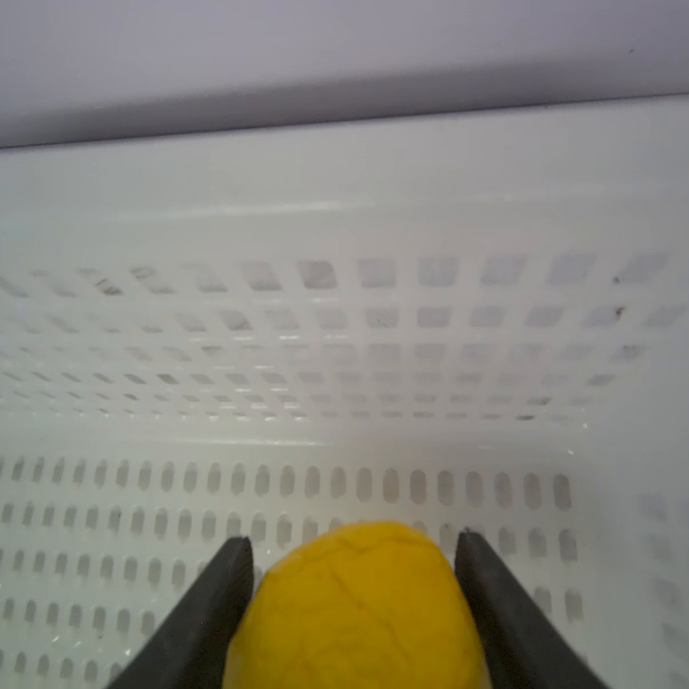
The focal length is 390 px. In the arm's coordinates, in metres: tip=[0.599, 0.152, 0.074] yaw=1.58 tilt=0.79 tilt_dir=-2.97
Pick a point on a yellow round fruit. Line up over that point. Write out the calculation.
Yellow round fruit: pixel (359, 615)
Where the gripper would land: (346, 553)
Error right in the picture ~ 0.006 m
Error up in the picture ~ -0.006 m
Picture right, in the arm's axes = (cos(yaw), sin(yaw)) = (cos(1.58), sin(1.58)) = (-0.009, 1.000)
Picture up, in the arm's axes = (-sin(yaw), cos(yaw)) = (-1.000, -0.009)
Move = error right * picture right + error up * picture up = 0.006 * (-0.009, 1.000) + (-0.006) * (-1.000, -0.009) = (0.006, 0.006) m
Goal = tip + move = (0.599, 0.152) + (0.006, 0.006) = (0.605, 0.158) m
Distance to move = sqrt(0.006**2 + 0.006**2) = 0.008 m
Already lined up (within 0.02 m)? 0.008 < 0.02, so yes
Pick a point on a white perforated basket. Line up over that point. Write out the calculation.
White perforated basket: pixel (554, 328)
Where the gripper would land: (346, 553)
Error right in the picture ~ 0.048 m
Error up in the picture ~ 0.045 m
Picture right, in the arm's axes = (cos(yaw), sin(yaw)) = (cos(1.58), sin(1.58)) = (-0.009, 1.000)
Picture up, in the arm's axes = (-sin(yaw), cos(yaw)) = (-1.000, -0.009)
Move = error right * picture right + error up * picture up = 0.048 * (-0.009, 1.000) + 0.045 * (-1.000, -0.009) = (-0.045, 0.048) m
Goal = tip + move = (0.599, 0.152) + (-0.045, 0.048) = (0.554, 0.200) m
Distance to move = sqrt((-0.045)**2 + 0.048**2) = 0.066 m
Already lined up (within 0.02 m)? 0.066 >= 0.02, so no
